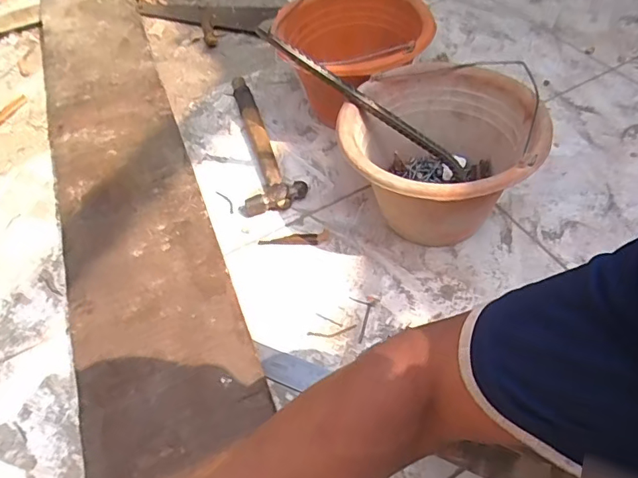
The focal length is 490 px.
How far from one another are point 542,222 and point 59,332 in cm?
67.2

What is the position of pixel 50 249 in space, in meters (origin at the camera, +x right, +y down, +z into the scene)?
(-0.398, 0.015, 0.751)

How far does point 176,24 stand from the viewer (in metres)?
1.142

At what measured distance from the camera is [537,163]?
533 mm

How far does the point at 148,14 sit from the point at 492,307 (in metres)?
1.184

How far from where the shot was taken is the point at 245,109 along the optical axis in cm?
87.0

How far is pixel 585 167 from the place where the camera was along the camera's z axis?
73.2cm

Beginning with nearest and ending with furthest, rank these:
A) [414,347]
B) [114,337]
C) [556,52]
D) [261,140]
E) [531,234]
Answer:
[414,347] < [114,337] < [531,234] < [261,140] < [556,52]

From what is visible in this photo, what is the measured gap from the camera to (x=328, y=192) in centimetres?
76.5

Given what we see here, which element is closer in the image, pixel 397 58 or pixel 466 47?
pixel 397 58

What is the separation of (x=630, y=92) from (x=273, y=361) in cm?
74.9

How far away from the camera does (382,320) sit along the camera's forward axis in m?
0.620

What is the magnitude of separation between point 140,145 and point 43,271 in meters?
0.231

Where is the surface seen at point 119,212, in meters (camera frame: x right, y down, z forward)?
(-0.275, -0.037, 0.695)

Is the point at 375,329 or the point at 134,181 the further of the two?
the point at 134,181

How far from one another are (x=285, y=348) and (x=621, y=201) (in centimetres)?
51.8

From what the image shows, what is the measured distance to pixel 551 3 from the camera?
3.339 ft

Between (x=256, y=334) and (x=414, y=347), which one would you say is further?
(x=256, y=334)

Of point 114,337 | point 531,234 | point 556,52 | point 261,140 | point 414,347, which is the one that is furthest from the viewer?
point 556,52

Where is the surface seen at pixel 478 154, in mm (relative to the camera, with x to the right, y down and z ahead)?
(234, -124, 711)

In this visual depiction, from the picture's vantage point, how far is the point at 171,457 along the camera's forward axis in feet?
1.599

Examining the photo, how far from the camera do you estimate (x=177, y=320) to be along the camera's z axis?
0.580 metres

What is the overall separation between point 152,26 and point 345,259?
2.722ft
